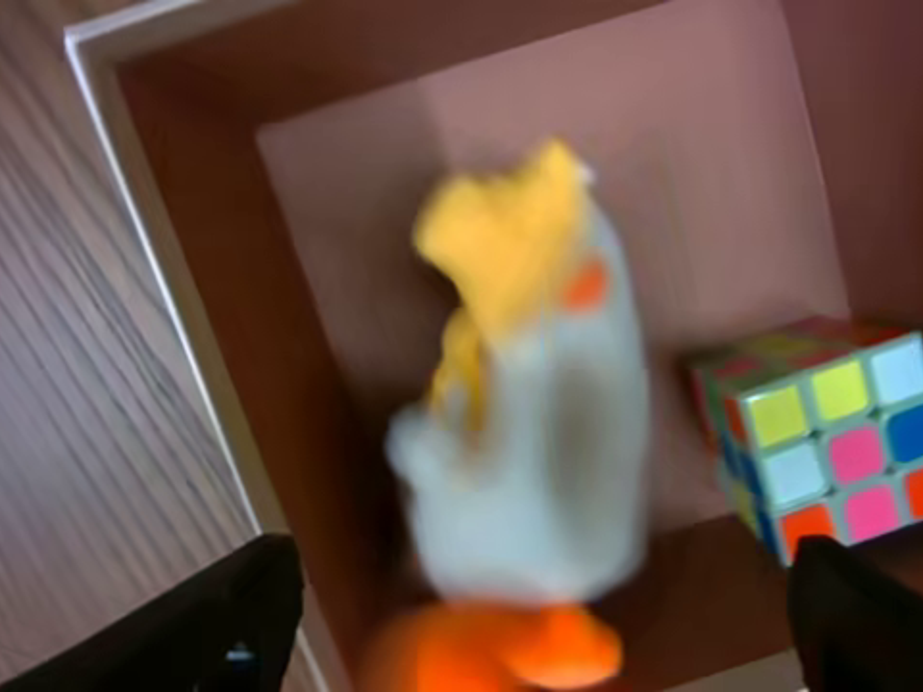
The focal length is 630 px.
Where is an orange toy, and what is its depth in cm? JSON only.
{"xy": [466, 646], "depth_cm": 17.5}
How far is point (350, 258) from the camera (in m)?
0.221
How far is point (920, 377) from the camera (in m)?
0.178
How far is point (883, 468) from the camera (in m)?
0.181
